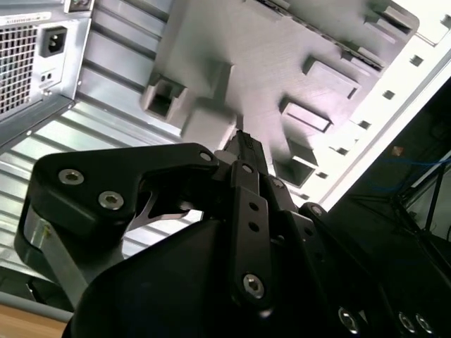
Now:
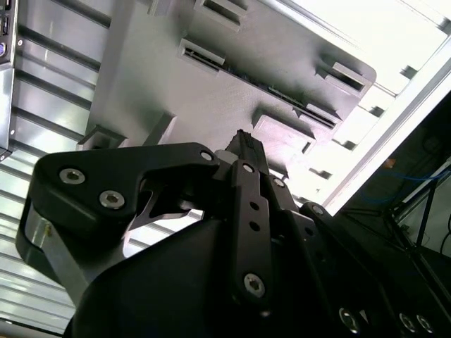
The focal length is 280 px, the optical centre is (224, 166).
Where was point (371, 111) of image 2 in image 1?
[410, 61]
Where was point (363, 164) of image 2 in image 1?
[400, 113]
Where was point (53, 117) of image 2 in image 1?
[119, 67]
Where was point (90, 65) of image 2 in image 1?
[159, 16]
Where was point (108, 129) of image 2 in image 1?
[170, 79]
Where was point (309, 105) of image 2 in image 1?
[360, 49]
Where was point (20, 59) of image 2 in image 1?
[95, 11]
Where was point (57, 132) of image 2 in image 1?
[120, 83]
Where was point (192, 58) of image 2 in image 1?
[258, 2]
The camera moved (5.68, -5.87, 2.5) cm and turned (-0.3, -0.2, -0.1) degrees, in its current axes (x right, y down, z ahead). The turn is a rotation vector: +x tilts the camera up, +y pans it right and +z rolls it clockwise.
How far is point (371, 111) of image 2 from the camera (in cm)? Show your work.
Match in image 1: (410, 61)
Lens distortion: small
Without the rotation = (410, 61) rotated by (0.3, 0.2, 0.1) degrees = (412, 59)
Shift in y = 59 − 111 = -52 px
Pixels from centre = 59 − 166 = -107 px
Depth = (focal length × move down − pixels from centre × move ahead) / shift = (280 × (-5.87) − (-107) × 2.5) / (-52) = (-1643.6 − (-267.5)) / (-52) = -1376.1 / (-52) = 26.5 cm
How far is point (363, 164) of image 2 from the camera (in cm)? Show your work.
Match in image 1: (400, 113)
Lens distortion: small
Without the rotation = (400, 113) rotated by (0.3, 0.2, 0.1) degrees = (402, 112)
Shift in y = 112 − 164 = -52 px
Pixels from centre = 112 − 166 = -54 px
Depth = (focal length × move down − pixels from centre × move ahead) / shift = (280 × (-5.87) − (-54) × 2.5) / (-52) = (-1643.6 − (-135)) / (-52) = -1508.6 / (-52) = 29.0 cm
